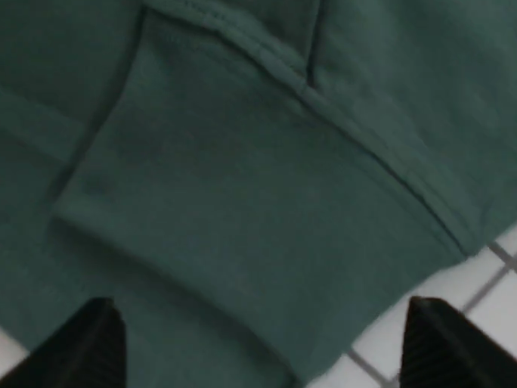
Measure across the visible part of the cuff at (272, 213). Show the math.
Physical size ≈ 9.4 cm
Endpoints: (113, 108), (399, 298)
Size in pixels = √((399 - 113)² + (298 - 108)²) = 343 px
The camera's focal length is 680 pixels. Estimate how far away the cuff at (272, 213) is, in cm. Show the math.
Distance = focal length × physical size / size in pixels = 680 × 9.4 / 343 = 18.6 cm
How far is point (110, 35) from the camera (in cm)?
17.0
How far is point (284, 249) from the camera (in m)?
0.187
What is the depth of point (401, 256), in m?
0.188
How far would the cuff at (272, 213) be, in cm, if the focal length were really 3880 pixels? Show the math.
Distance = focal length × physical size / size in pixels = 3880 × 9.4 / 343 = 106.3 cm
